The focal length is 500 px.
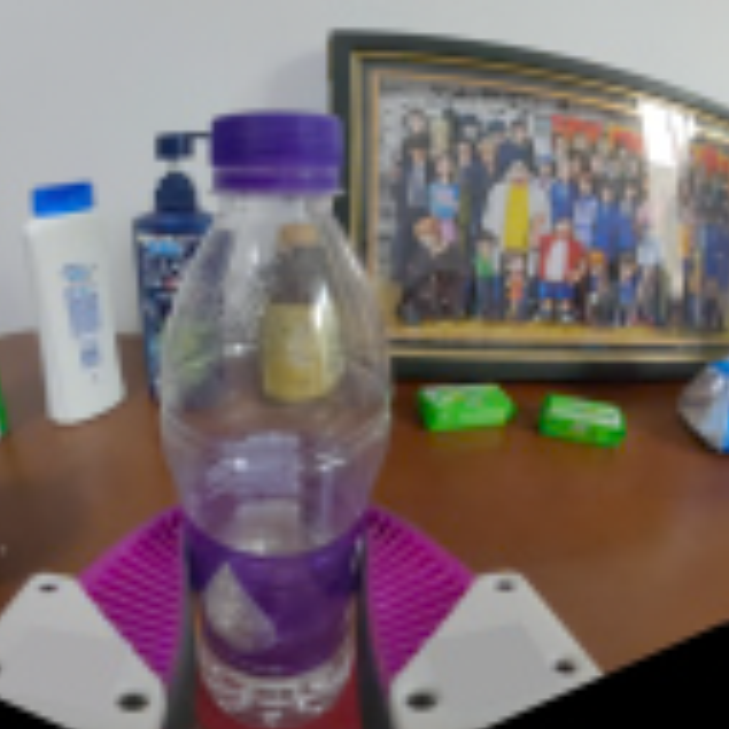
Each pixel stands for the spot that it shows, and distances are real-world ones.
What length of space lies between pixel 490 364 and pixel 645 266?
0.222 metres

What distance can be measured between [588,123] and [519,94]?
8.5 centimetres

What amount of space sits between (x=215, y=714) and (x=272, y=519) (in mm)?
147

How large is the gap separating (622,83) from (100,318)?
583mm

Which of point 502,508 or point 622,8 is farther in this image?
point 622,8

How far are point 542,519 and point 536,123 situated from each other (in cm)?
37.7

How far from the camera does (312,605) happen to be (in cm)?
12.7

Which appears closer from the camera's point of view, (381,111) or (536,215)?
(381,111)

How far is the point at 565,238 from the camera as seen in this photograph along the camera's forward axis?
48.5 cm

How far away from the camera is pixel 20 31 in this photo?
0.404 meters

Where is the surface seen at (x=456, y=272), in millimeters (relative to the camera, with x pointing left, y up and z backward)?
(-93, 89, -490)

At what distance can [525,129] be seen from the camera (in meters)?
0.455

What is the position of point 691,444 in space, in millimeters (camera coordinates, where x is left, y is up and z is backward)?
(-326, -86, -406)

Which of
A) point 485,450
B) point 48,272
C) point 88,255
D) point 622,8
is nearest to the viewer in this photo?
point 48,272

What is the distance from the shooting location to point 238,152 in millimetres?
95

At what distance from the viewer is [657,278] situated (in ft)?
1.650

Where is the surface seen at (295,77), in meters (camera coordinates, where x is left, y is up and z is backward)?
(0.065, 0.306, -0.472)

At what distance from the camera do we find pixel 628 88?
436 millimetres

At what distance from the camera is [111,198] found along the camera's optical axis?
0.505 m

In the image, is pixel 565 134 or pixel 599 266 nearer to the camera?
pixel 565 134

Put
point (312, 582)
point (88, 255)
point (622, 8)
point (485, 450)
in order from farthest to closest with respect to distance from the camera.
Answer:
point (622, 8) > point (485, 450) > point (88, 255) > point (312, 582)

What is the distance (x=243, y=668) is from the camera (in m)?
0.141

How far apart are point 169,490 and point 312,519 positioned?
251 millimetres
